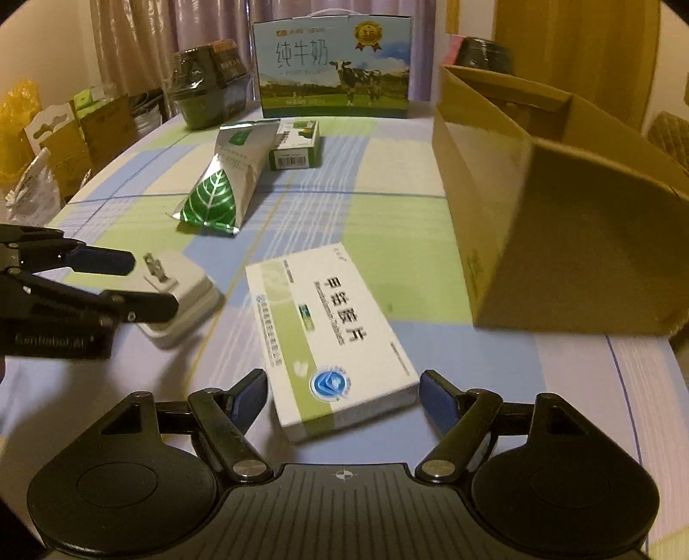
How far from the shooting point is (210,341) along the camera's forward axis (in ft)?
0.659

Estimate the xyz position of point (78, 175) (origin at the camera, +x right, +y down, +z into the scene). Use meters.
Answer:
(-0.996, -0.461, 0.839)

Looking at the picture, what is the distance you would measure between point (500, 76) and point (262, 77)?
401 mm

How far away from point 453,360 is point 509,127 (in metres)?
0.138

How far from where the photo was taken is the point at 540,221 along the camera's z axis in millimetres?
137

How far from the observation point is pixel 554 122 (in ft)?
1.123

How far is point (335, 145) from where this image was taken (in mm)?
421

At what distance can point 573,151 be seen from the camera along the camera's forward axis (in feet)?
0.353

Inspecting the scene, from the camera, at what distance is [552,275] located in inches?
6.27

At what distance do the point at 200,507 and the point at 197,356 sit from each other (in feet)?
0.540

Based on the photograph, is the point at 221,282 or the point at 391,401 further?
the point at 221,282

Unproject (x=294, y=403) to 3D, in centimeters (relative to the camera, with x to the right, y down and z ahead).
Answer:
(-2.0, 4.3, 12.5)

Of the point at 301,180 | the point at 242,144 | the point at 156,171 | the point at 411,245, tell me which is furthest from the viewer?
the point at 156,171

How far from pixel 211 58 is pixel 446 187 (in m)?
0.489

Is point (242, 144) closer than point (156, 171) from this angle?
Yes

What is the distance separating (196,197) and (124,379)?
0.622 feet

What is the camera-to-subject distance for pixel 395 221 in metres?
0.292

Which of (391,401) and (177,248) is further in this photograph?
(177,248)

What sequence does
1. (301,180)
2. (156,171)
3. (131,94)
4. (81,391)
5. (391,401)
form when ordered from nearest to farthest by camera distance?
1. (391,401)
2. (81,391)
3. (301,180)
4. (156,171)
5. (131,94)

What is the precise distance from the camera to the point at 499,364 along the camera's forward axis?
0.183 m

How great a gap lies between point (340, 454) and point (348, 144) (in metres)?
0.404

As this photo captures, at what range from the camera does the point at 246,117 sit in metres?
0.555

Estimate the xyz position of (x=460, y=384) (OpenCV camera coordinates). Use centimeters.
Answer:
(6.8, 5.0, 17.6)
